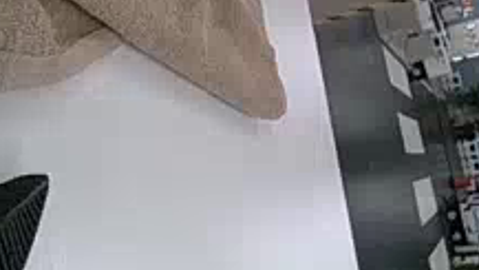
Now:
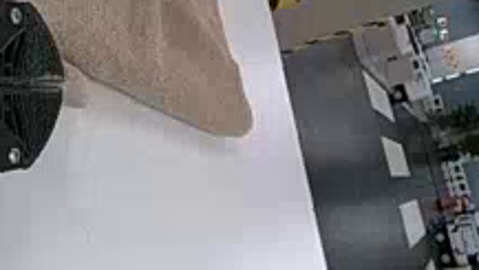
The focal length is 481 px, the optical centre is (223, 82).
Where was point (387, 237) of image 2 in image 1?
[399, 214]
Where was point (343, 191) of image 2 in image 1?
[357, 167]
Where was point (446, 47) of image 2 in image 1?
[469, 25]
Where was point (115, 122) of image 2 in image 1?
[175, 103]
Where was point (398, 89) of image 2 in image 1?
[417, 66]
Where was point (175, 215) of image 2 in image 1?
[224, 189]
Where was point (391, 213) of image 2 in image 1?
[404, 191]
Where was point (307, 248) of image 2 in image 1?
[336, 223]
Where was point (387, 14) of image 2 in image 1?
out of view
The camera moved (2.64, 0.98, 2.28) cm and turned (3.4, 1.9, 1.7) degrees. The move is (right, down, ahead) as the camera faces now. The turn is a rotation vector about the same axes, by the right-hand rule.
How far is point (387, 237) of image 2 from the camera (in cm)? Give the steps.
Match in image 1: (399, 214)
Lens distortion: small
Without the rotation = (399, 214) rotated by (-3.4, -1.9, -1.7) degrees = (388, 238)
Disparity in x = 388 − 387 = 1 px, too small to triangulate
Depth ≈ 494.5 cm
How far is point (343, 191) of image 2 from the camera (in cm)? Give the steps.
Match in image 1: (357, 167)
Lens distortion: small
Without the rotation = (357, 167) rotated by (-3.4, -1.9, -1.7) degrees = (344, 192)
Disparity in x = 344 − 343 = 1 px, too small to triangulate
Depth ≈ 395.3 cm
